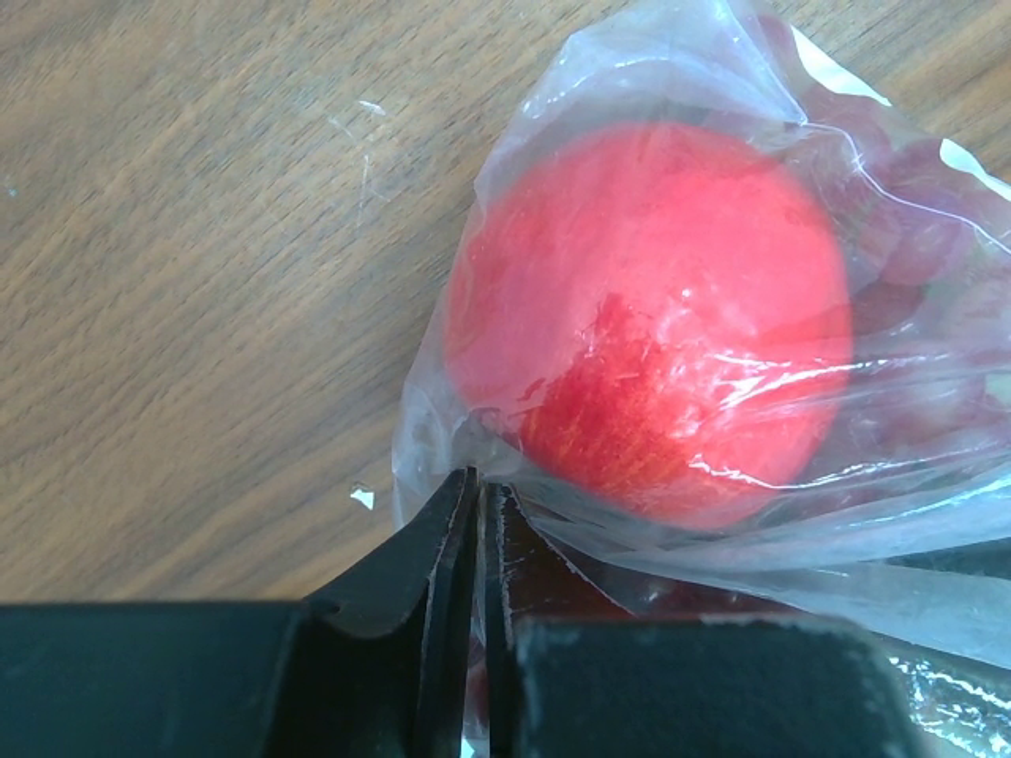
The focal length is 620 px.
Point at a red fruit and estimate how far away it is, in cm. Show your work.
Position in the image: (648, 324)
Edges: (553, 474), (763, 159)
Apparent span = √((763 − 553)² + (474 − 159)²) = 379 px
Physical span ≈ 6.7 cm
Distance from the camera = focal length × physical span ÷ apparent span = 620 × 6.7 ÷ 379 = 11.0 cm
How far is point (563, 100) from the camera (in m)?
0.143
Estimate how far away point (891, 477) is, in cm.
16.4
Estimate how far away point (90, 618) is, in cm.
3.3
